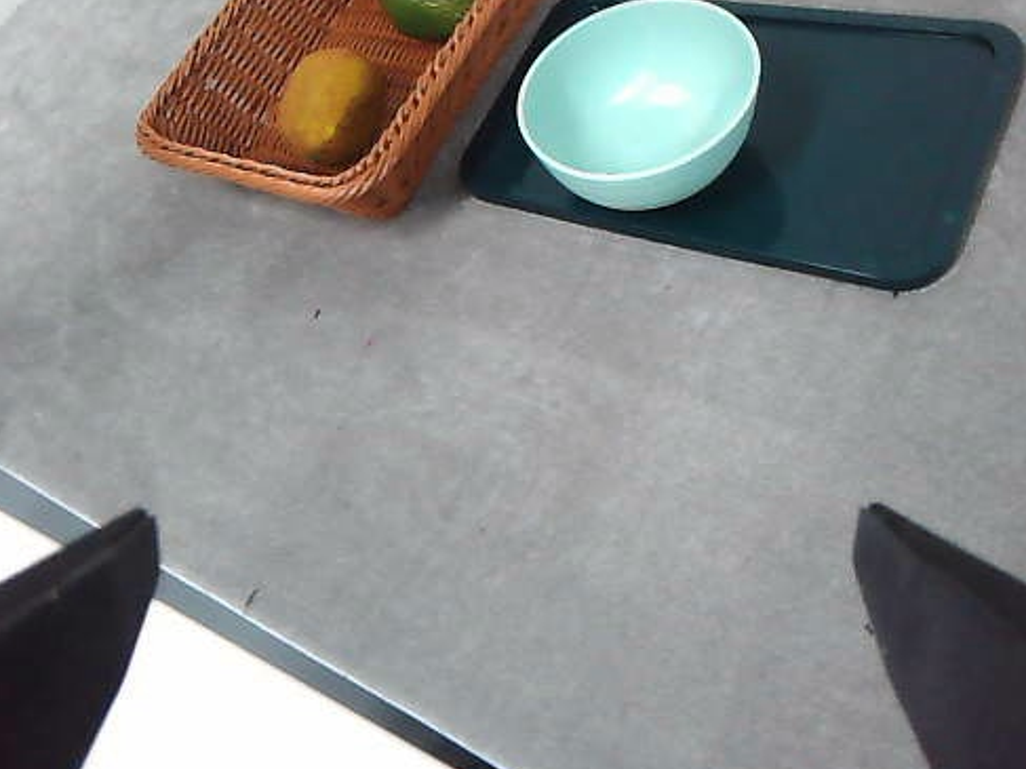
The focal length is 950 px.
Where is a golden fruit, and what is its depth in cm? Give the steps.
Position in the image: (331, 106)
Opposite edges: (299, 158), (363, 57)
Apparent span = √((363 - 299)² + (158 - 57)²) = 120 px
Physical span ≈ 7.0 cm
Depth = focal length × physical span / apparent span = 950 × 7.0 / 120 = 55.4 cm
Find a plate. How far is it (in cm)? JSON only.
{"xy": [890, 125], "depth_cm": 47.3}
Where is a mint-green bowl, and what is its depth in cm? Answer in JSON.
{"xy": [639, 102], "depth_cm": 52.1}
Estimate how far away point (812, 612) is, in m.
0.370
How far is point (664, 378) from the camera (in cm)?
44.4
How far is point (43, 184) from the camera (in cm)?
68.4
